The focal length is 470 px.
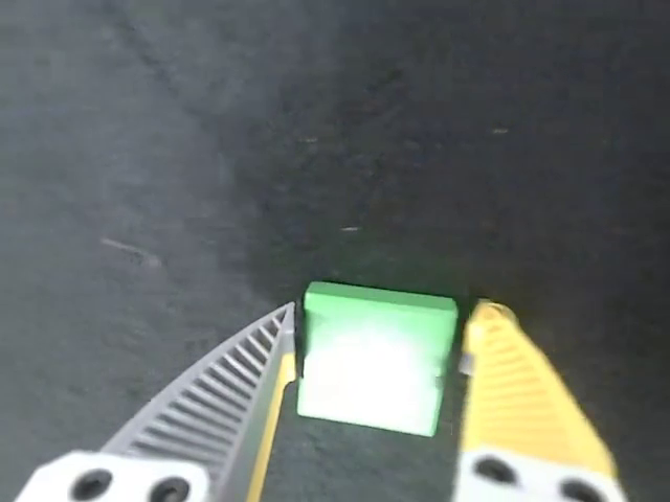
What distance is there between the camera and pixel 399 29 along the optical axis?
0.350 ft

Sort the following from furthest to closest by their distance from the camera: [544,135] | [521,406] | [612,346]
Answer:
[612,346] > [544,135] > [521,406]

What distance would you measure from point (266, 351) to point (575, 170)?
0.086 m

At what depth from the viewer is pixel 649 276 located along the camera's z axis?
12.6cm

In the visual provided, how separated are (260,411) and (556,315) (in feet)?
0.290

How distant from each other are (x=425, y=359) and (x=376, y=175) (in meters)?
0.053

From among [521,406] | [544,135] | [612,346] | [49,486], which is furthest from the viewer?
[612,346]

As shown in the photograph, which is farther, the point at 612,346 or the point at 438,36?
the point at 612,346

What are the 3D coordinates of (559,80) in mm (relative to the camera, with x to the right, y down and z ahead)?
(53, -37, 107)

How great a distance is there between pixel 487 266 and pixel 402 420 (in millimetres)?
52

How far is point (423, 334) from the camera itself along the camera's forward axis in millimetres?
130

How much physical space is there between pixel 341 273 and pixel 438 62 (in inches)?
2.39

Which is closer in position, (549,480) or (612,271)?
(549,480)

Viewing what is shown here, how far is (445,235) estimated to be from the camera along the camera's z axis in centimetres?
12.8

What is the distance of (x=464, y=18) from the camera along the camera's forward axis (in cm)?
10.4

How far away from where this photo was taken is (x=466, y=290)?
5.27 inches

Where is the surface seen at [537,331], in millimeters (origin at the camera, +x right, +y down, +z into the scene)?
(62, 25, 138)

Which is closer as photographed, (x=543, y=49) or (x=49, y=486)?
(x=49, y=486)

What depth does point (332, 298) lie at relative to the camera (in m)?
0.130

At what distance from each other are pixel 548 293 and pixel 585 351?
24mm

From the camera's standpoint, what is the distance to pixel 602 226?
0.399 ft

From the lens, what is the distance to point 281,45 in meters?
0.111

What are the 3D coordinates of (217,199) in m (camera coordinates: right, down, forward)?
(-0.029, -0.012, 0.131)
